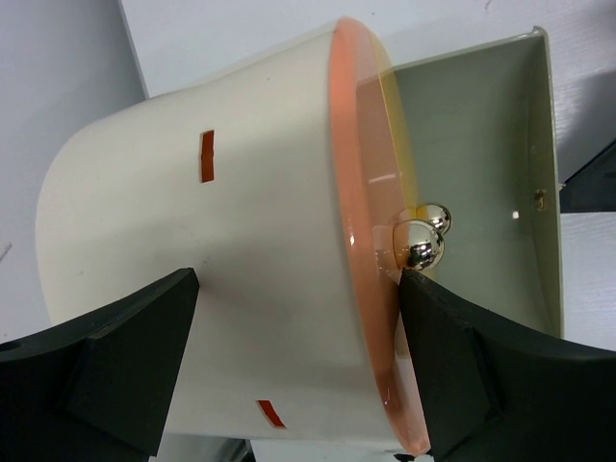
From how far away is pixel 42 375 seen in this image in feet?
0.215

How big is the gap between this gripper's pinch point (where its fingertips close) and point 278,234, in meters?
0.037

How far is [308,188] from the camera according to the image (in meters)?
0.111

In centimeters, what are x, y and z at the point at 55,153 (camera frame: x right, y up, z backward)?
(-28.0, 8.5, -40.7)

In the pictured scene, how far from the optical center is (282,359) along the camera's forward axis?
0.424 feet

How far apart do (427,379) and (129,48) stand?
44.2 cm

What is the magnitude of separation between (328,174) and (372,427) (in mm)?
88

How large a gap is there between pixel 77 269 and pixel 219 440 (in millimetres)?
481

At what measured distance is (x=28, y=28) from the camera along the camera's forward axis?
402 mm

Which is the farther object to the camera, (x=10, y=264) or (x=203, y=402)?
(x=10, y=264)

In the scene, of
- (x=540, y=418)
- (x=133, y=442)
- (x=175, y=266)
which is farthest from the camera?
(x=175, y=266)

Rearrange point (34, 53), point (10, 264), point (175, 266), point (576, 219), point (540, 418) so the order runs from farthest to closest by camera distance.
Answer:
1. point (34, 53)
2. point (10, 264)
3. point (576, 219)
4. point (175, 266)
5. point (540, 418)

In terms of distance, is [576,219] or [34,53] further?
[34,53]

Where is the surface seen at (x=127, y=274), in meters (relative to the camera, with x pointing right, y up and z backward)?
(-0.071, -0.017, -0.145)

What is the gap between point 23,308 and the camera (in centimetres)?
35.5

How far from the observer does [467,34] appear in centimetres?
30.3

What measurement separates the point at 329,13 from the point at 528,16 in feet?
0.525

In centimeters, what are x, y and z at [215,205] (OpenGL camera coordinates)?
(-3.2, 0.9, -12.5)

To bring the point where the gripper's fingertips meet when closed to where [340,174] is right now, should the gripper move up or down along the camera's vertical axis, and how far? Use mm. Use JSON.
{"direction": "up", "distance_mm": 35}

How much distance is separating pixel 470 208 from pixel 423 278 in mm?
220

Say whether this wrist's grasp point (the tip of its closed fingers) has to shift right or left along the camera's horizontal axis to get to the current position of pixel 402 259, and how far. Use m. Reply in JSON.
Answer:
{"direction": "right", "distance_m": 0.042}

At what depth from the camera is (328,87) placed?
0.116 m

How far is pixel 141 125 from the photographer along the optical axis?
150 mm

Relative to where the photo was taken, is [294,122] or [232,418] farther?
[232,418]

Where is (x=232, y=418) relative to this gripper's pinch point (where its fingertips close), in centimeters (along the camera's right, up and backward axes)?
(-2.5, -5.6, 0.0)

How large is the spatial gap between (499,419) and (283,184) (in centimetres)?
8.0

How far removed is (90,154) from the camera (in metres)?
0.156
